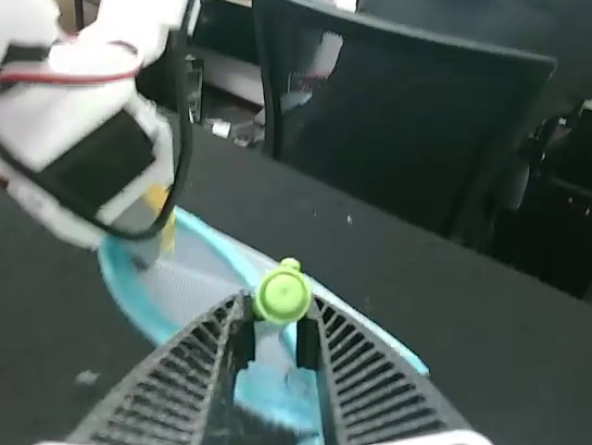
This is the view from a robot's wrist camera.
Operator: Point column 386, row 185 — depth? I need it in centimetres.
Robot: 76.2
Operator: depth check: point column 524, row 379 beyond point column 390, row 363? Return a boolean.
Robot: true
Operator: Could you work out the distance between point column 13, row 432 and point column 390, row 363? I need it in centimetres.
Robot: 25.0
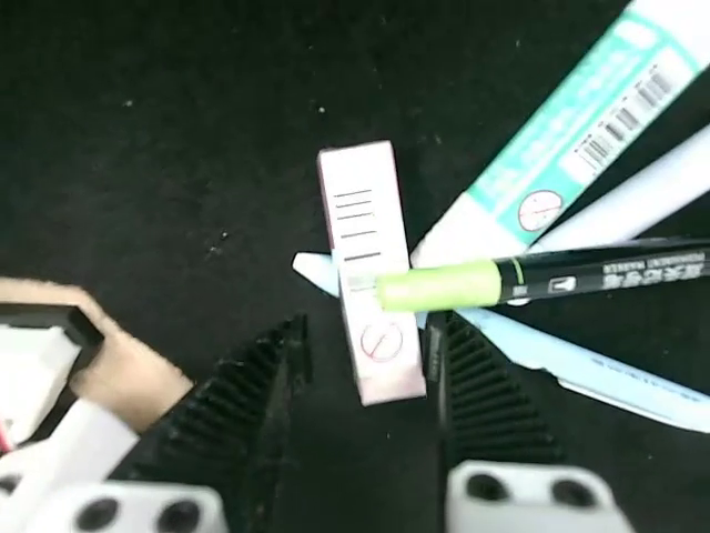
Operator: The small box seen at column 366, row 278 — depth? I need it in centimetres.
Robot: 12.7
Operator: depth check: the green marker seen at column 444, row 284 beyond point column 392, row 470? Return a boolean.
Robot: false
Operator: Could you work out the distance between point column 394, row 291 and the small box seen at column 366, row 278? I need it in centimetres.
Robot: 0.8
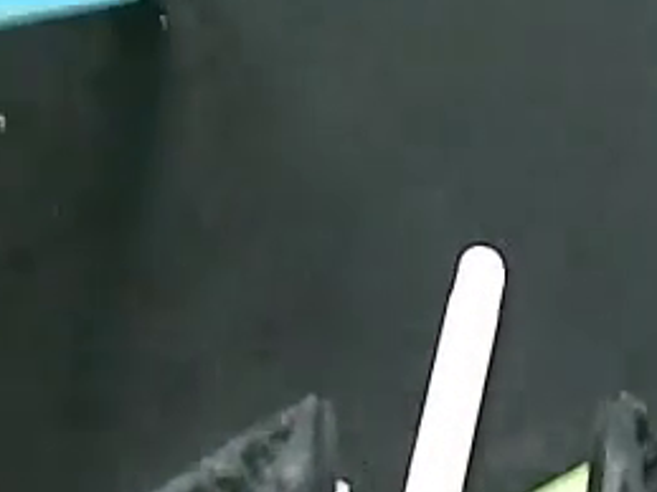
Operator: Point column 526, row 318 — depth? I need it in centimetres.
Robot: 29.4
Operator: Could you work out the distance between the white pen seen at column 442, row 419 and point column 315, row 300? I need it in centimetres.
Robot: 4.3
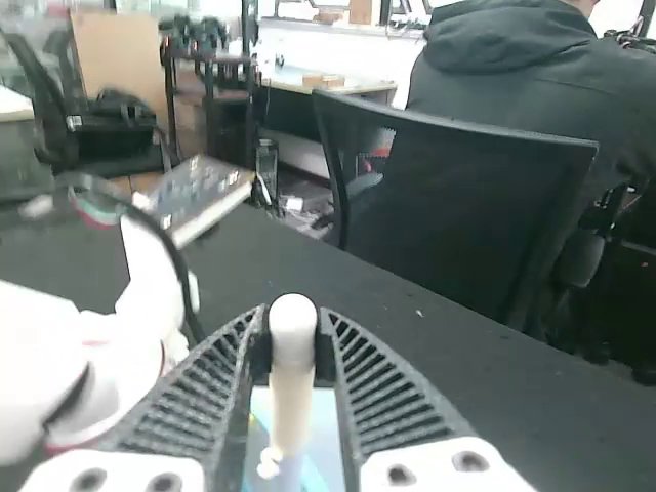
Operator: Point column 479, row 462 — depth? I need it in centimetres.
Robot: 7.6
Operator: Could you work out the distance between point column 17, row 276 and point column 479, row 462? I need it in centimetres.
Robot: 55.2
